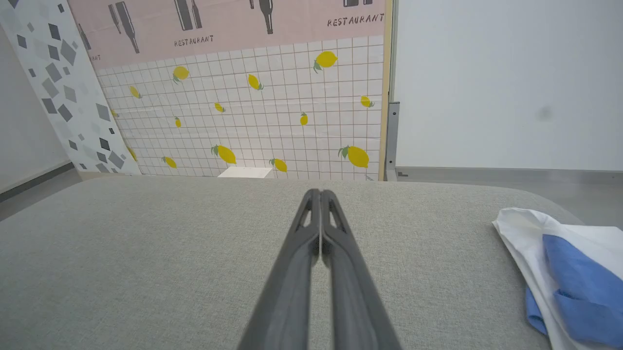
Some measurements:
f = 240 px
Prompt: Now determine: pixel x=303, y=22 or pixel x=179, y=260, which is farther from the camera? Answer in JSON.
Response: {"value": "pixel x=303, y=22"}

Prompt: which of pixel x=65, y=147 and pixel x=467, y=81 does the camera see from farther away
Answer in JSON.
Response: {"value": "pixel x=65, y=147"}

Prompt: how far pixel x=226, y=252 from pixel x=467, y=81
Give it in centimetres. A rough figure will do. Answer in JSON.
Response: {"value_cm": 99}

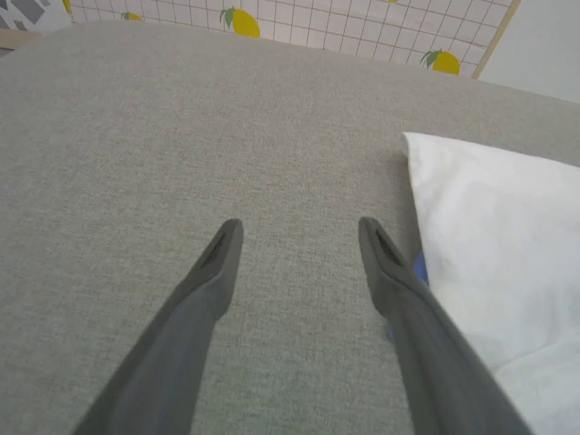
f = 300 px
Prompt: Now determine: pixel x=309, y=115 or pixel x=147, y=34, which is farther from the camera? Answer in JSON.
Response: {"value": "pixel x=147, y=34"}

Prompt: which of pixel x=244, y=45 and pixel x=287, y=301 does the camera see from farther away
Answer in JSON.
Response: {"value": "pixel x=244, y=45"}

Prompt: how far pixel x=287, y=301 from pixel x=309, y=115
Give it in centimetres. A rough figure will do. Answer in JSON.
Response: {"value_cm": 18}

